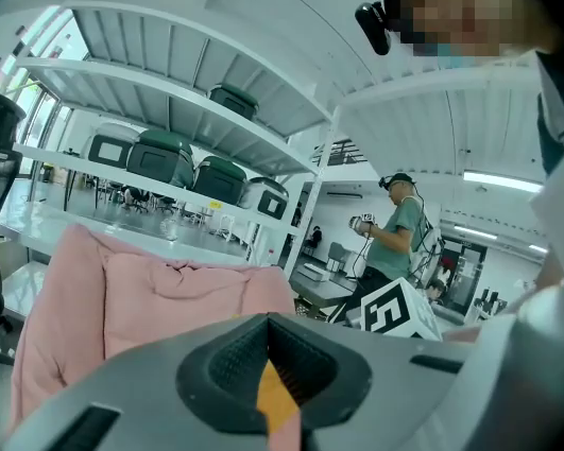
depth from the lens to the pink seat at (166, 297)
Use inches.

Estimated at 11.4 in.

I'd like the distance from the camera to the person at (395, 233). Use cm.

93.4 cm from the camera.

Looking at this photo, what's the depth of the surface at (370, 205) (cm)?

Close to 404.0 cm.

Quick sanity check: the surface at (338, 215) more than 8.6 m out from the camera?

no

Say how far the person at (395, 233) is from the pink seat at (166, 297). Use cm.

Just about 118.8 cm.

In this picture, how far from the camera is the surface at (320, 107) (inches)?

I'd say 36.4 in.

